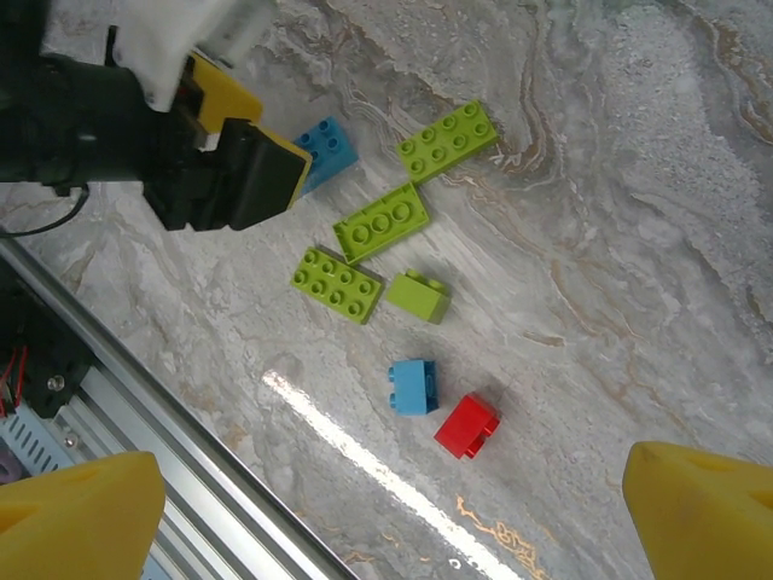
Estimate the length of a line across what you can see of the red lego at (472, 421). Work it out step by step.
Real size ≈ 3.6 cm
Edge pixels: (449, 452), (488, 403)
Size in the image = √((488 − 449)² + (452 − 403)²) = 63 px
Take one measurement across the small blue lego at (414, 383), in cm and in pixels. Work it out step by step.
Real size ≈ 3.3 cm
Edge pixels: (414, 359), (414, 415)
Size in the image = 415 − 359 = 56 px
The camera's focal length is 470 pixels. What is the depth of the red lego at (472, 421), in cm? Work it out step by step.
Distance = focal length × real size ÷ size in the image = 470 × 3.6 ÷ 63 = 26.9 cm
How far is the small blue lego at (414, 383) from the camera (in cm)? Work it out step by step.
Distance = focal length × real size ÷ size in the image = 470 × 3.3 ÷ 56 = 27.7 cm
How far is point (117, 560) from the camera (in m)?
0.080
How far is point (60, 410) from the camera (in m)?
0.407
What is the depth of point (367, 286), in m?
0.320
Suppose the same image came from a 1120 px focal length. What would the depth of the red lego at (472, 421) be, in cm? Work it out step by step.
Distance = focal length × real size ÷ size in the image = 1120 × 3.6 ÷ 63 = 64.0 cm
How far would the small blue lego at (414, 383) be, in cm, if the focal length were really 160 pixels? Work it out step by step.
Distance = focal length × real size ÷ size in the image = 160 × 3.3 ÷ 56 = 9.4 cm
